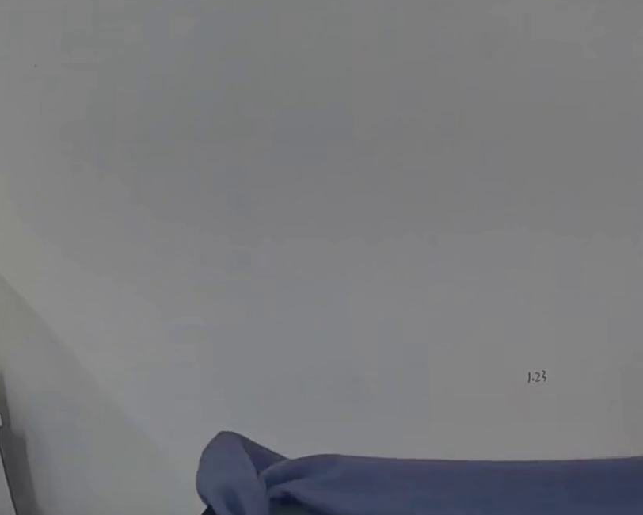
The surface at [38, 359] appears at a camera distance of 990 millimeters.
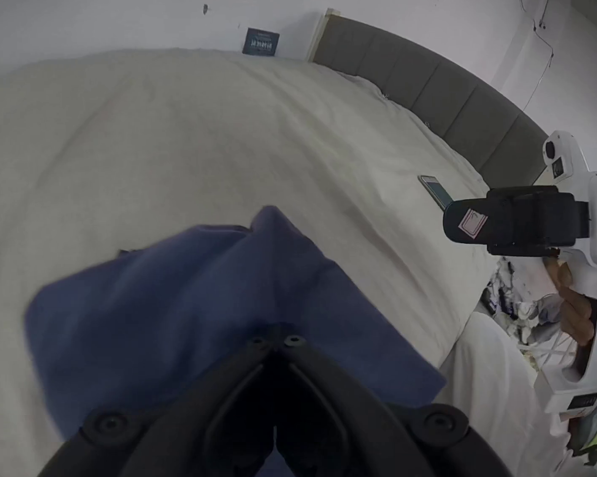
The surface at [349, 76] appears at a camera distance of 836 millimeters.
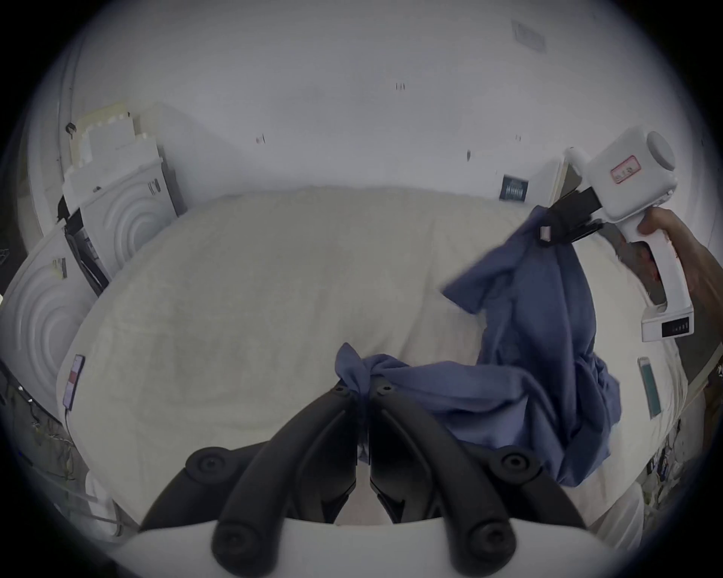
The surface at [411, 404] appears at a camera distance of 75 millimeters.
